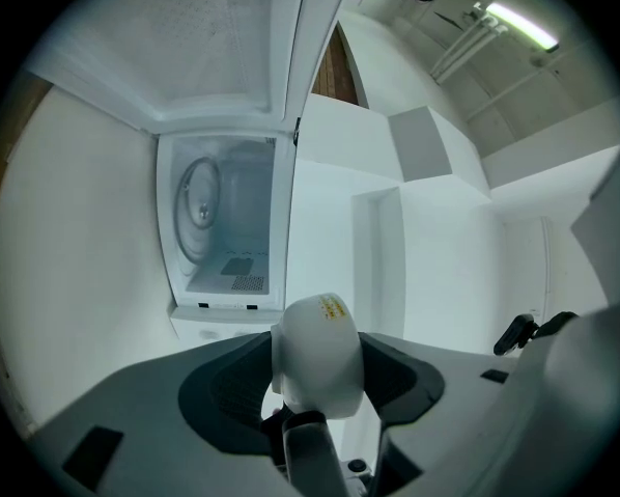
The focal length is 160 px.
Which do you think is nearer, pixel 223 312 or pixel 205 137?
pixel 205 137

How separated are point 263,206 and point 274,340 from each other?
44.9cm

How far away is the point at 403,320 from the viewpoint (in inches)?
20.21

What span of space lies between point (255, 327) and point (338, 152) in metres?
0.569

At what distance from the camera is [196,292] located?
0.265 metres

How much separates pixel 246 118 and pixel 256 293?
28.8 centimetres

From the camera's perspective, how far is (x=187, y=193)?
0.252 meters

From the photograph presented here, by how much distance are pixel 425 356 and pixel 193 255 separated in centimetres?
40.1

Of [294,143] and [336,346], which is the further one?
[294,143]

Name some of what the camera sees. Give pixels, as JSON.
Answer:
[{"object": "glass turntable", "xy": [199, 201]}]

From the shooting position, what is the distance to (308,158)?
0.459 meters

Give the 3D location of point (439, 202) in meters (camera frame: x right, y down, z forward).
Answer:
(0.666, -0.244, 0.649)

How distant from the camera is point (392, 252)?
0.613 metres

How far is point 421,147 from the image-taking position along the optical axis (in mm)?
496

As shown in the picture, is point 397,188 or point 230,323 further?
point 397,188

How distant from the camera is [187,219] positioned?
0.879 ft

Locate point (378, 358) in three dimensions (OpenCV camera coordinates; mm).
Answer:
(38, 61, 71)

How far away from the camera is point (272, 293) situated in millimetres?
291
